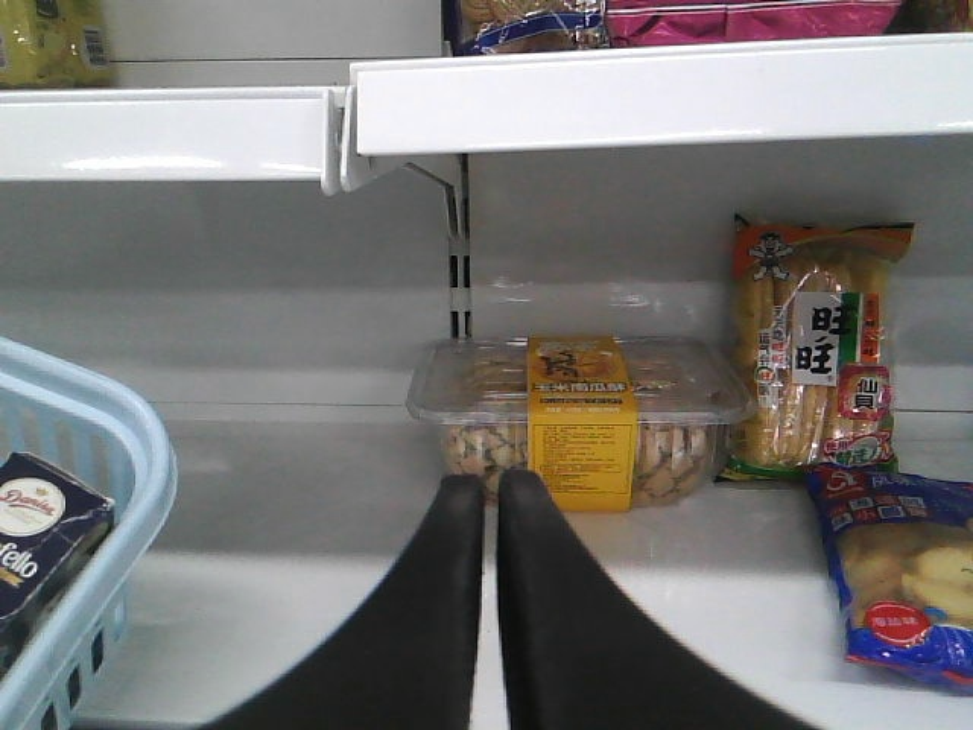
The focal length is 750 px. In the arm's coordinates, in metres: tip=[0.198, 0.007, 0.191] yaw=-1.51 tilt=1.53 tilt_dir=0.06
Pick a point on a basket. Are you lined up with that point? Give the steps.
Basket: pixel (66, 414)
Where the gripper would land if it went straight down: below the picture
Offset right in the picture ≈ -0.179 m
Offset up in the picture ≈ 0.187 m
Picture right, in the arm's axes = (cos(yaw), sin(yaw)) = (cos(-1.51), sin(-1.51)) = (0.061, -0.998)
Picture up, in the arm's axes = (-sin(yaw), cos(yaw)) = (0.998, 0.061)
Move = offset right · picture right + offset up · picture up = -0.179 · (0.061, -0.998) + 0.187 · (0.998, 0.061) = (0.176, 0.190) m
Target = tip + move = (0.198, 0.007) + (0.176, 0.190) = (0.374, 0.197) m
Distance to move = √(0.176² + 0.190²) = 0.259 m
Lined up (within 0.02 m)? 0.259 ≥ 0.02, so no
